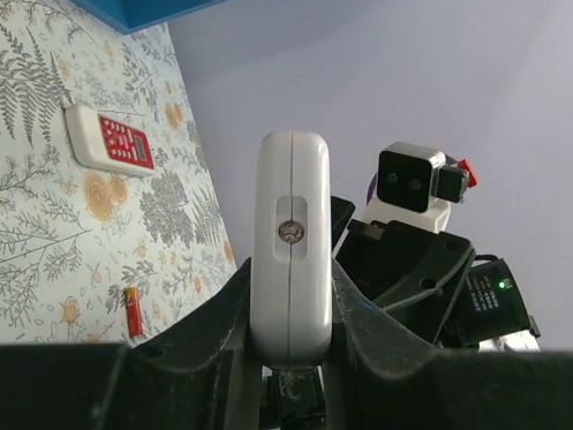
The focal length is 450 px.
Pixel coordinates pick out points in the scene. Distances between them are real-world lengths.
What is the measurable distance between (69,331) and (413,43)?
2.244 feet

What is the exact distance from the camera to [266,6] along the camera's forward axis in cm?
78.7

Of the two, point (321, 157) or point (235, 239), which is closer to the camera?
point (321, 157)

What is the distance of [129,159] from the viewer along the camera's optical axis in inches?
17.87

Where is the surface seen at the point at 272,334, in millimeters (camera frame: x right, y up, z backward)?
(-3, -25, -94)

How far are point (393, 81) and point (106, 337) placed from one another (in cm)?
61.5

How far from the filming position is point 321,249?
0.098m

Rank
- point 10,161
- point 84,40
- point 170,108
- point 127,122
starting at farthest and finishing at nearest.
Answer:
point 170,108 → point 127,122 → point 84,40 → point 10,161

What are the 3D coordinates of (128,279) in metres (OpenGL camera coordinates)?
(-0.147, -0.060, -0.424)

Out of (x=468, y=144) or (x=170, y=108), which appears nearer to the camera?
(x=170, y=108)

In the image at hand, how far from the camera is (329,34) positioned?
2.551 feet

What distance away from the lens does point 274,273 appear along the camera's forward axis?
97mm

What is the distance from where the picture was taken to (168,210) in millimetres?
561

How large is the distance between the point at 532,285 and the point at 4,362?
86.8 cm

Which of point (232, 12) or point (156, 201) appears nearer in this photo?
point (156, 201)

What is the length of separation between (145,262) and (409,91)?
1.752ft

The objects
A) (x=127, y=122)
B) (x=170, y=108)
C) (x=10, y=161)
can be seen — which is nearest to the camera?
(x=10, y=161)

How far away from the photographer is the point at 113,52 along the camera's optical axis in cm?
52.6

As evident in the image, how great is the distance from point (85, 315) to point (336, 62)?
601 mm

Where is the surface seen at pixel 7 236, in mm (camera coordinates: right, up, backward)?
(-179, -14, -291)

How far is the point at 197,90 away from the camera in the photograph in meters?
0.815

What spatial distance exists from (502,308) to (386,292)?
0.430ft

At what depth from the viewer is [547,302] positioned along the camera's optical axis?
2.532 ft
